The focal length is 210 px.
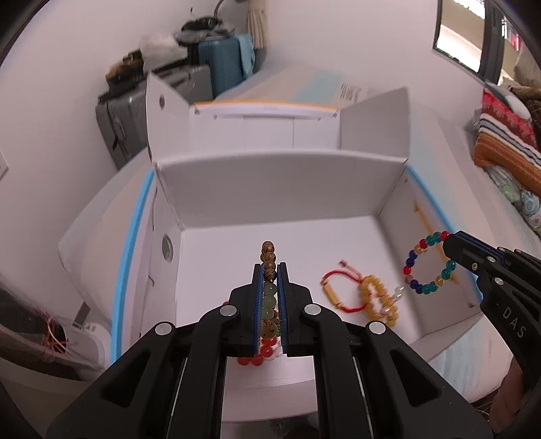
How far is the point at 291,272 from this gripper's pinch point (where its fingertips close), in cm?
13.6

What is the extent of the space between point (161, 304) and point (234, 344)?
0.17 meters

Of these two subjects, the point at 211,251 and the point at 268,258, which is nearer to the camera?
the point at 268,258

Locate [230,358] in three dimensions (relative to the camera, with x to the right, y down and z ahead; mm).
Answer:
(-42, 150, 189)

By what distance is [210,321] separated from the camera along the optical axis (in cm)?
6.6

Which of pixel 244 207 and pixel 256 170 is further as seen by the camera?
pixel 244 207

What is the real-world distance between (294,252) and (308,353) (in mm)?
217

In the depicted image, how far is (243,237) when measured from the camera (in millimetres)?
288

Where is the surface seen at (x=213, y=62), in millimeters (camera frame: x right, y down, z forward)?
(-236, -679, 674)

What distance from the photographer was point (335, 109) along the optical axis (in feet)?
1.39

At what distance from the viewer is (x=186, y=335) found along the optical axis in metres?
0.07

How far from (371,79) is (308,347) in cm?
130.1

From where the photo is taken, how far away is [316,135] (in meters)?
0.43

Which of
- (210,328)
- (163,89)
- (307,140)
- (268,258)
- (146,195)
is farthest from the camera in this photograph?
(307,140)

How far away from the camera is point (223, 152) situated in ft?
0.70

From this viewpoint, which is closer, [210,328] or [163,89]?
[210,328]

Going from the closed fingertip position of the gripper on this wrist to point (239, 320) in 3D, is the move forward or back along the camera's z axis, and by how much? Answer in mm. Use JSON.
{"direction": "back", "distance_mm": 59}

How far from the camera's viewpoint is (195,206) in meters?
0.26

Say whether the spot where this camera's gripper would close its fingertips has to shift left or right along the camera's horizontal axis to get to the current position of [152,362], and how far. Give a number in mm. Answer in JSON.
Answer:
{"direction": "left", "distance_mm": 34}

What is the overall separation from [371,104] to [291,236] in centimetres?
28.5

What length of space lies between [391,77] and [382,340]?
4.296ft

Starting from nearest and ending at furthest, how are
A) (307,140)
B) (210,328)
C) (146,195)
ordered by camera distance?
1. (210,328)
2. (146,195)
3. (307,140)

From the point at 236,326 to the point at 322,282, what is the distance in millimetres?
201

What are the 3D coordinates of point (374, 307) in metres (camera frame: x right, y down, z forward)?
(0.135, 0.109, 0.226)

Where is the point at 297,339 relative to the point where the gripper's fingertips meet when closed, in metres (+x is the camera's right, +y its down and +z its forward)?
(0.010, 0.006, -0.068)

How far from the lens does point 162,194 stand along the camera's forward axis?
21.8cm

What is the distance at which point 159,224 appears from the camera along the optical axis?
20.8 cm
